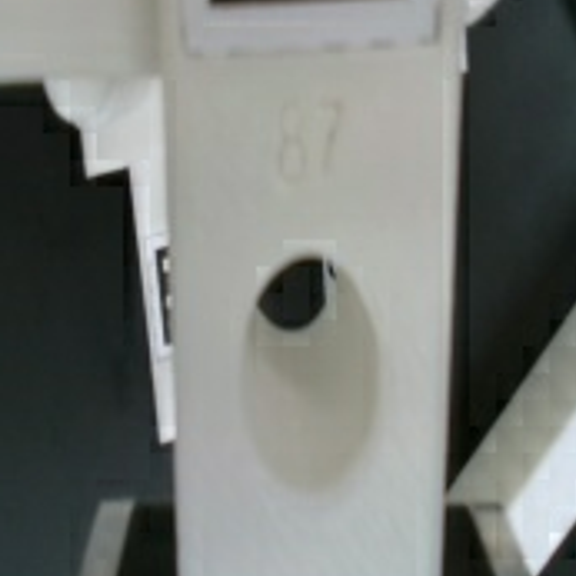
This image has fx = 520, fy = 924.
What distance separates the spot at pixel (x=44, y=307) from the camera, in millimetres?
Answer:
210 mm, roughly.
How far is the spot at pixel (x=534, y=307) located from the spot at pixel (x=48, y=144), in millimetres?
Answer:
202 mm or so.
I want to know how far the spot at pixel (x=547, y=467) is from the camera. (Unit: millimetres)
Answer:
Maybe 204 mm.
